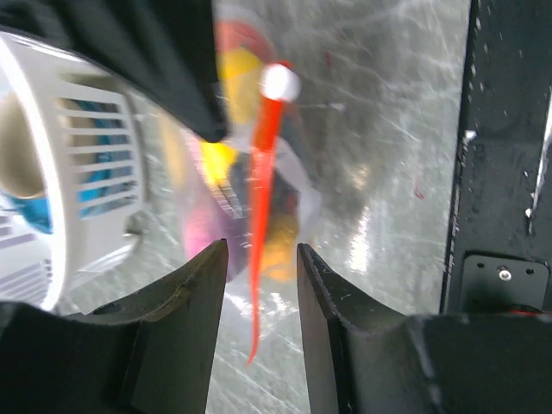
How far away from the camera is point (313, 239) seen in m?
0.416

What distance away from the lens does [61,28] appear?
0.477ft

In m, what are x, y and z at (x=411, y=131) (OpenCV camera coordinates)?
(0.139, -0.079, 0.340)

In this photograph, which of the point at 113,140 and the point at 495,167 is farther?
the point at 113,140

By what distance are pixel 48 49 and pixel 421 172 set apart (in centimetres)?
46.7

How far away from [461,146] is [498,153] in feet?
0.105

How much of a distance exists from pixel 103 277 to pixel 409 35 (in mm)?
612

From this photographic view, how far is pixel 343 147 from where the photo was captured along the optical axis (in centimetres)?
37.4

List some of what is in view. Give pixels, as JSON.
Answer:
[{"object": "red zip strip", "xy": [261, 190]}]

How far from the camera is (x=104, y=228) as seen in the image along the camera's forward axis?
452 mm

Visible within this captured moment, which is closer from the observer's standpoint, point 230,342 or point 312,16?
point 312,16

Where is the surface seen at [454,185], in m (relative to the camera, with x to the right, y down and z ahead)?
(0.179, -0.024, 0.334)

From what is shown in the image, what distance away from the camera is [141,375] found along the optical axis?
60 mm

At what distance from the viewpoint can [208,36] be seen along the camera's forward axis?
0.152 meters

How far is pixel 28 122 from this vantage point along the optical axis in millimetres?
463

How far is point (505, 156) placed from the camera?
0.308 meters

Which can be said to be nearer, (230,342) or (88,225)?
(88,225)

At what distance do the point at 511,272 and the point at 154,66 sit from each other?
35.5cm
